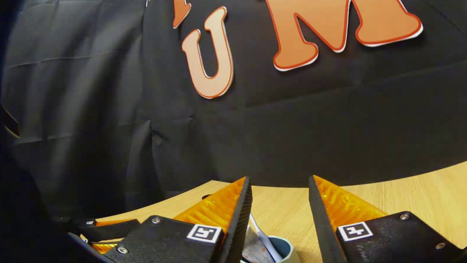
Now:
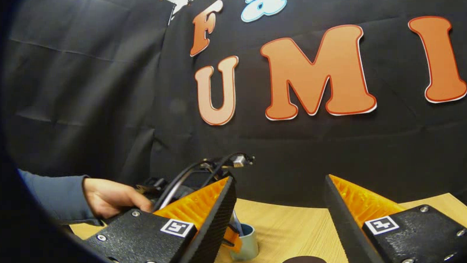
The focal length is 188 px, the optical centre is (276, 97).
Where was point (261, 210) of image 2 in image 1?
[293, 200]
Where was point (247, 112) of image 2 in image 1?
[250, 70]
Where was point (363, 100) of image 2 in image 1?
[404, 22]
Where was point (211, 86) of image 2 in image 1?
[201, 52]
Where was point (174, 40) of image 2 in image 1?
[154, 19]
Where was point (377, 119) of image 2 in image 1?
[428, 46]
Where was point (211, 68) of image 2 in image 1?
[197, 31]
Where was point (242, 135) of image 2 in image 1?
[249, 103]
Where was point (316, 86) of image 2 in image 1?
[336, 13]
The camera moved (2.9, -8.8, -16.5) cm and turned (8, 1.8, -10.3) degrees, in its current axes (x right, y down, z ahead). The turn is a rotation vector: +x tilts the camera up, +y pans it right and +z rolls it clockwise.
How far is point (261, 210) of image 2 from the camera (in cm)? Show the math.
In image 1: (293, 200)
Lens distortion: too large to triangulate
Depth by eye ≈ 52.5 cm
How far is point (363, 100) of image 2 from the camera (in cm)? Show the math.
In image 1: (404, 22)
Lens distortion: too large to triangulate
Depth by eye ≈ 47.2 cm
